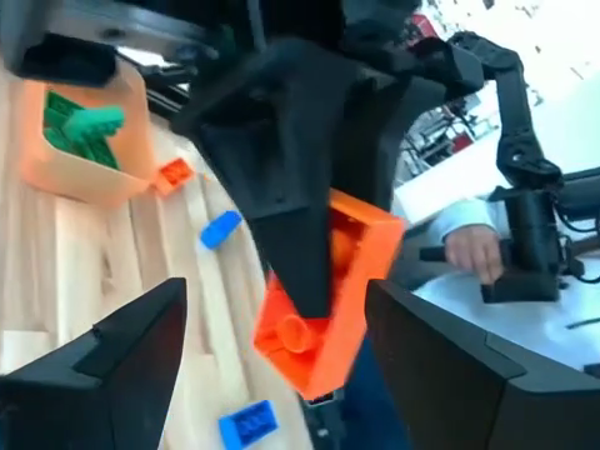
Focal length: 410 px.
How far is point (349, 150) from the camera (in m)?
0.17
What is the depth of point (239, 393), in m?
0.47
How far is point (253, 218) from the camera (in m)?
0.15
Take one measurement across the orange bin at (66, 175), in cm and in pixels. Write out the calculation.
True size ≈ 14.2 cm
Edges: (21, 147), (148, 129)
Size in pixels = sqrt((148 - 21)^2 + (147 - 129)^2) = 128 px
